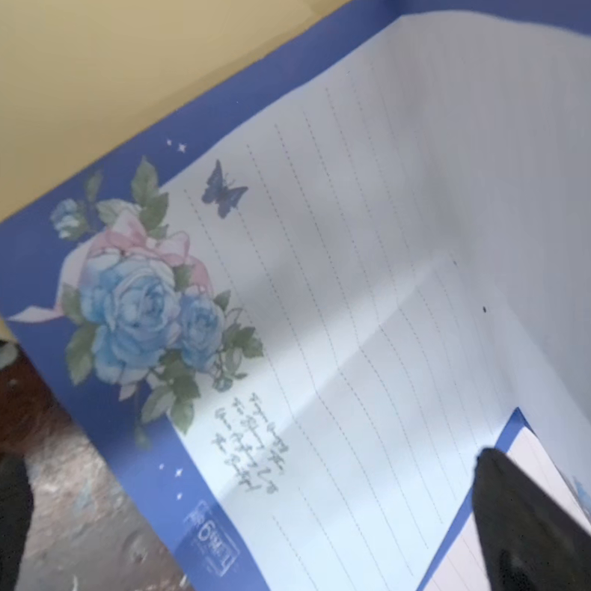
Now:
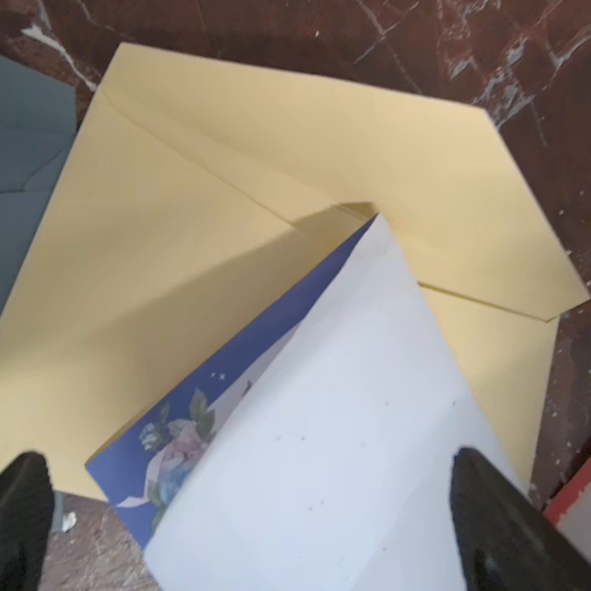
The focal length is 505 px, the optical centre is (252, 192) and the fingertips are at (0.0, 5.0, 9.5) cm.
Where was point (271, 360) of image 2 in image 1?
[256, 141]
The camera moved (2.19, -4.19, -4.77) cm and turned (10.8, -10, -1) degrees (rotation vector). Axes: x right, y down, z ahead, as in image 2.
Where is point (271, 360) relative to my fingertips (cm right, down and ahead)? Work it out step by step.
Same point in image 1: (256, 141)
Lens distortion: small, but non-square pixels can throw off triangulation
Depth by eye ≈ 15.8 cm
Right of the camera ≈ 0.6 cm
Down from the camera ≈ 4.9 cm
From the fingertips = (right, down, depth) - fingertips = (0.6, 4.9, 15.8) - (0.0, 5.0, 9.5) = (0.6, -0.1, 6.3) cm
Between the fingers? no
